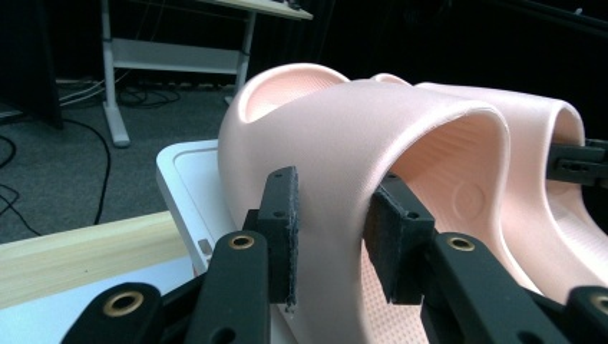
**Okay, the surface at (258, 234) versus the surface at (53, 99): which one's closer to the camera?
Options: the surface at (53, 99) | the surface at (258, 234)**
the surface at (258, 234)

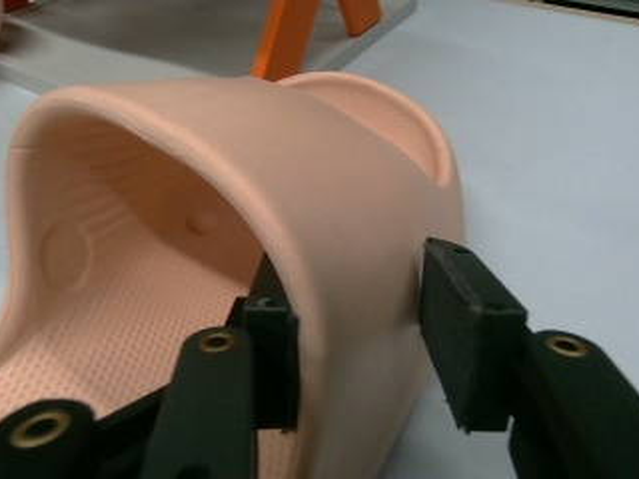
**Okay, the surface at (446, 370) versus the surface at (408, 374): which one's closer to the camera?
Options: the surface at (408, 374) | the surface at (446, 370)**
the surface at (446, 370)

